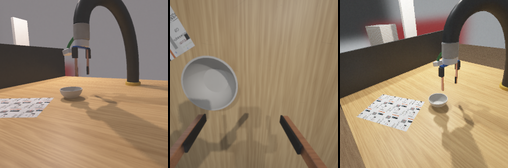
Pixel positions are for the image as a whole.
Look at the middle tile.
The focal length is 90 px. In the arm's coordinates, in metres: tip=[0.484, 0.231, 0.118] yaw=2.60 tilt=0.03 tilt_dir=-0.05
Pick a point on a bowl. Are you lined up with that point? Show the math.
Bowl: pixel (209, 82)
Going straight down, the gripper lands at: (244, 91)
Error right in the picture: about -0.075 m
Error up in the picture: about 0.019 m
Picture right, in the arm's axes = (cos(yaw), sin(yaw)) = (cos(2.60), sin(2.60)) = (-0.857, 0.516)
Picture up, in the arm's axes = (-sin(yaw), cos(yaw)) = (-0.516, -0.857)
Move = error right * picture right + error up * picture up = -0.075 * (-0.857, 0.516) + 0.019 * (-0.516, -0.857) = (0.054, -0.055) m
Goal = tip + move = (0.484, 0.231) + (0.054, -0.055) = (0.538, 0.176) m
Distance to move = sqrt(0.054^2 + (-0.055)^2) = 0.077 m
Lined up (within 0.02 m)? 0.077 >= 0.02, so no
